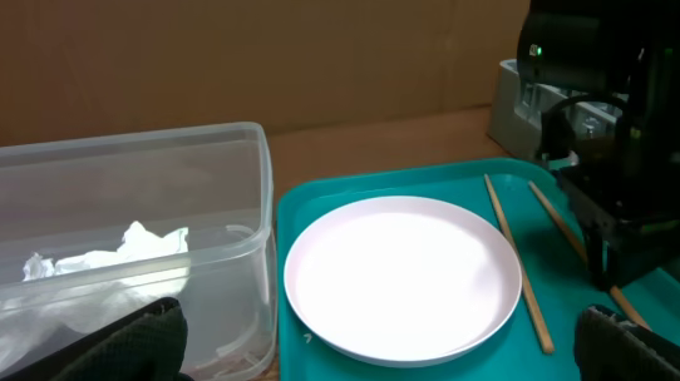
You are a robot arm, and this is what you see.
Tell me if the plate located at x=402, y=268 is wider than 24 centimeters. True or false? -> false
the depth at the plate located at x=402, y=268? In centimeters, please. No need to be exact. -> roughly 34 centimeters
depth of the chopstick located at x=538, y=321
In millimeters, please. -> roughly 297 millimeters
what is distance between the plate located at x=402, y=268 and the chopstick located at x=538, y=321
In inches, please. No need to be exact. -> roughly 4 inches
